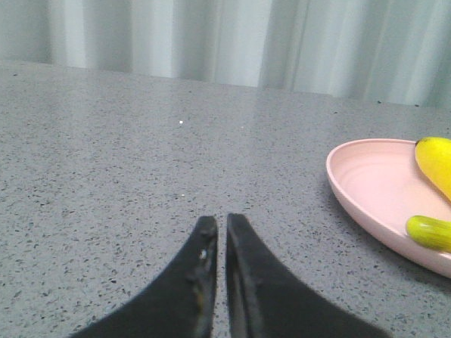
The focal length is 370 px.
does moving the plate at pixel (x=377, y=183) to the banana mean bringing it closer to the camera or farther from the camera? Closer.
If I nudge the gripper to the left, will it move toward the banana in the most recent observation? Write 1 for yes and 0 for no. 0
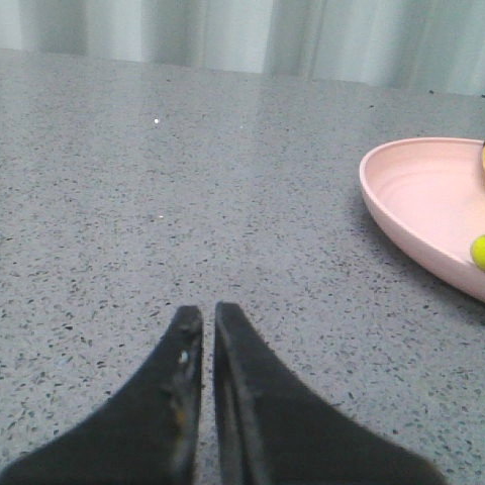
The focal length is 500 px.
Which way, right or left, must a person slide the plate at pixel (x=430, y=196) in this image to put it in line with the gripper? Left.
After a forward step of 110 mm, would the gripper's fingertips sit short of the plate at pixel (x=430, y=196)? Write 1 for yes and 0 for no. 1
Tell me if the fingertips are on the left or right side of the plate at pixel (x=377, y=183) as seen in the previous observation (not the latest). Left.
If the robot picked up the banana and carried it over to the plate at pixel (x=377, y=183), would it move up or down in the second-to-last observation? Up.
